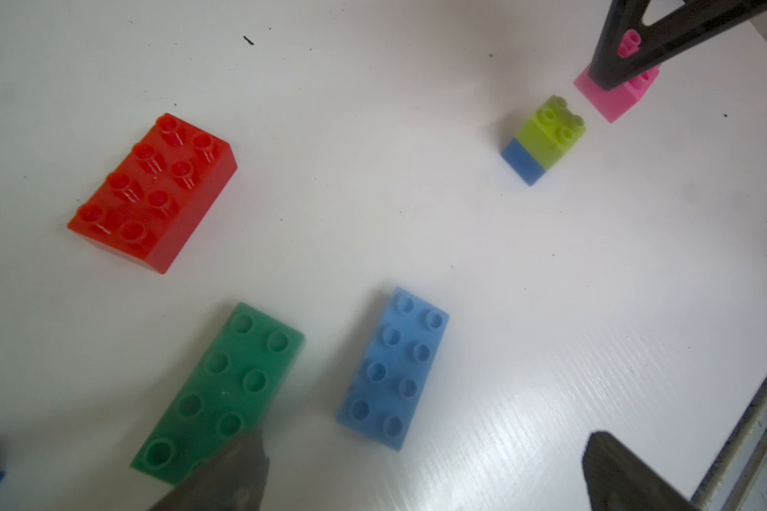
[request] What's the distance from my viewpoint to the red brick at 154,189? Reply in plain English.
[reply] Seen from the camera, the red brick at 154,189 lies at a depth of 14.0 centimetres.
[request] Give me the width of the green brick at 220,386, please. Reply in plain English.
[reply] The green brick at 220,386 is roughly 3.1 centimetres across.
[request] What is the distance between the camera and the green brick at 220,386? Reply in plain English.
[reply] Along the camera's viewing axis, the green brick at 220,386 is 12.8 centimetres out.
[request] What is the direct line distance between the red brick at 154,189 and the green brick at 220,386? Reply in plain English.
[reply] As the crow flies, the red brick at 154,189 to the green brick at 220,386 is 8.3 centimetres.
